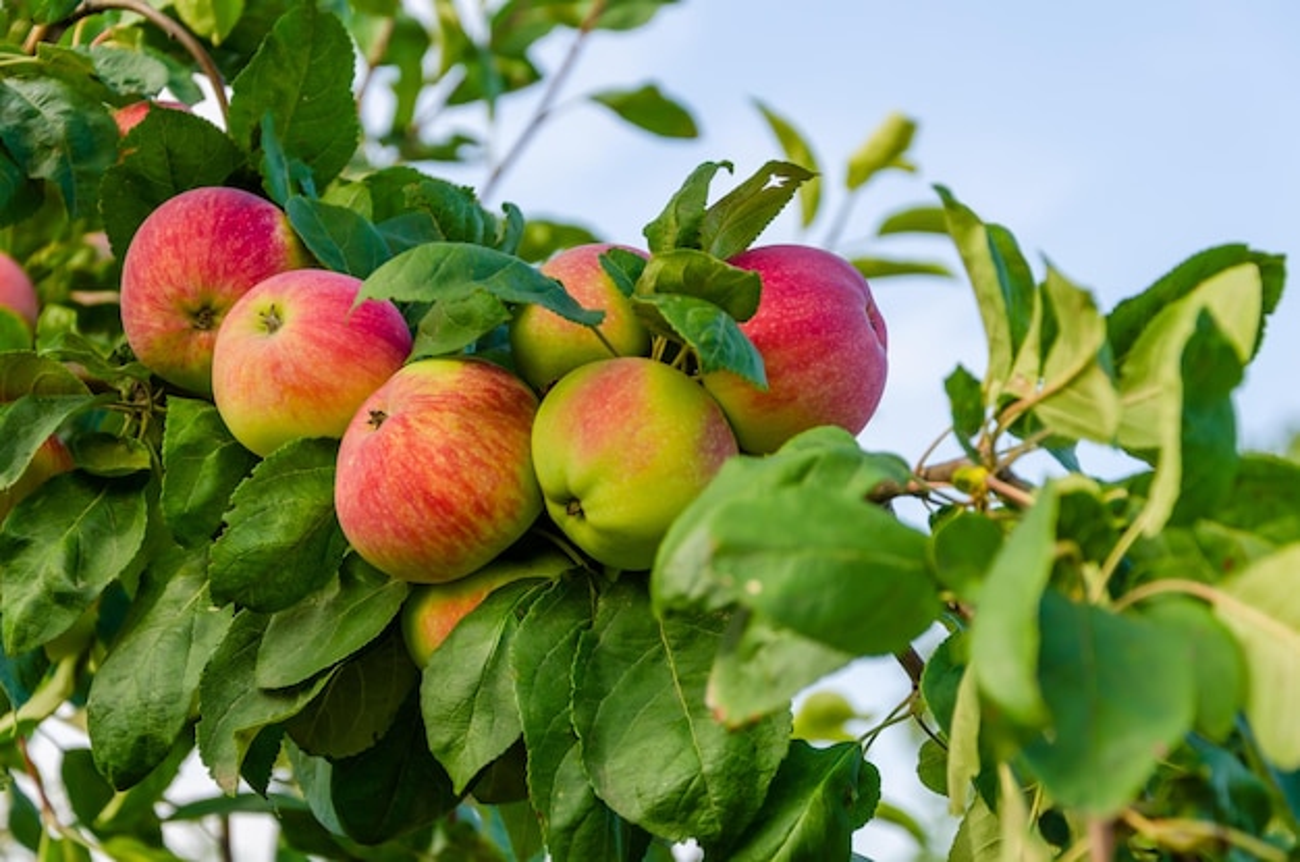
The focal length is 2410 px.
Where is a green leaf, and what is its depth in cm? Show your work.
Location: (665, 719)
Endpoints: (601, 597), (729, 840)
Size in the image = √((729 − 601)² + (840 − 597)²) = 275 px
Physical size ≈ 8.2 cm
Distance = focal length × physical size ÷ size in the image = 2410 × 8.2 ÷ 275 = 71.9 cm
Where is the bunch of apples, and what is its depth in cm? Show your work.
Location: (482, 412)
Endpoints: (133, 349), (856, 431)
Size in the image = √((856 − 133)² + (431 − 349)²) = 728 px
Physical size ≈ 23.4 cm
Distance = focal length × physical size ÷ size in the image = 2410 × 23.4 ÷ 728 = 77.5 cm
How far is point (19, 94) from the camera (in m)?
0.950
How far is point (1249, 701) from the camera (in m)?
0.574
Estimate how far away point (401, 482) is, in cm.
75.9
